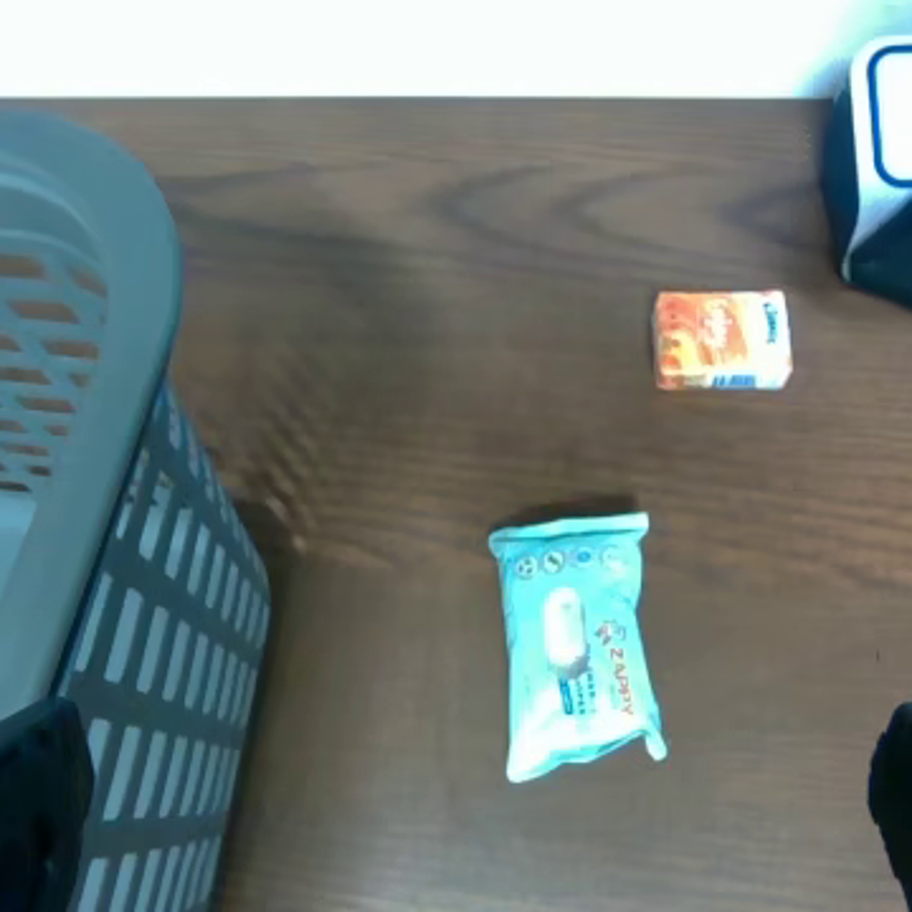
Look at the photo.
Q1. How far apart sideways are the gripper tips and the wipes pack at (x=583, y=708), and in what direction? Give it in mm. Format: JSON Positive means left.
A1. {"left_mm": -53}

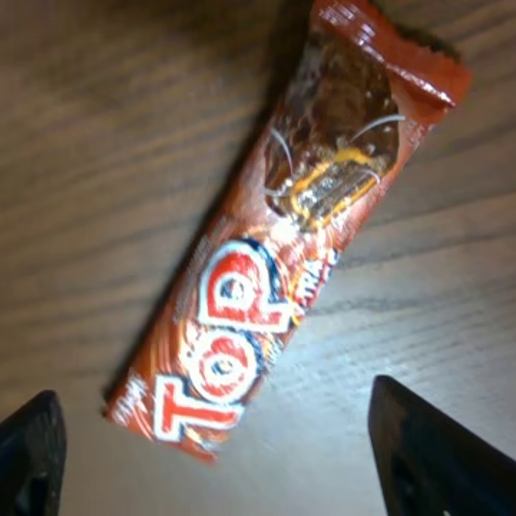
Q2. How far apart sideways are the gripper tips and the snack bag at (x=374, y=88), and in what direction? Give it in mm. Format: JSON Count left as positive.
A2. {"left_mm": -48}

